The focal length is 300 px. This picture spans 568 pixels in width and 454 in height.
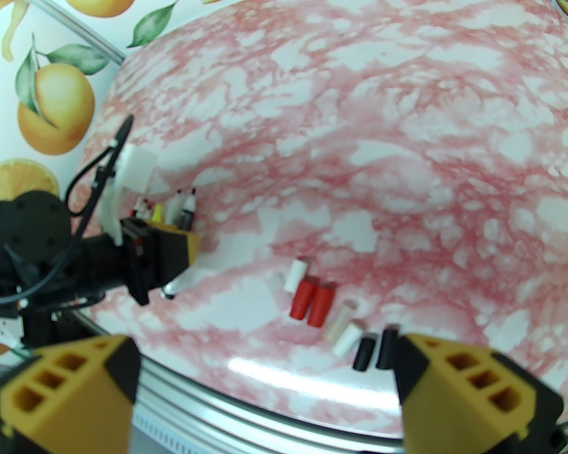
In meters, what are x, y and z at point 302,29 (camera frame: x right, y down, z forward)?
(0.056, -0.290, 0.396)

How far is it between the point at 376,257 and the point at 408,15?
1.147 feet

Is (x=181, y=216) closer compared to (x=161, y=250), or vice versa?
(x=161, y=250)

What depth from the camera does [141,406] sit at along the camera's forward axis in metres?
0.335

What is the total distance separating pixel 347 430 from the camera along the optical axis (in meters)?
0.217

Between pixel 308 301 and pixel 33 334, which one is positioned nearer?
pixel 308 301

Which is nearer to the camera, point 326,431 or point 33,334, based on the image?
point 326,431

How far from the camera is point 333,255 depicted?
0.923 feet

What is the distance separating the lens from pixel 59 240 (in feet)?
0.524

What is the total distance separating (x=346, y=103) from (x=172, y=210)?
26.9 centimetres

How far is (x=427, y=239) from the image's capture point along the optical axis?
24.1cm

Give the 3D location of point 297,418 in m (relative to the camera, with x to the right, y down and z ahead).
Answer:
(0.031, 0.209, 0.244)

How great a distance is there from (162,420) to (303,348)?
244 millimetres

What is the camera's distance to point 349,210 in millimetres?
286

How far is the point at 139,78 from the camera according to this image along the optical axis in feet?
2.004

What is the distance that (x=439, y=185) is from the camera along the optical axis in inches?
9.75

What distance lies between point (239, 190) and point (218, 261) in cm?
8.8
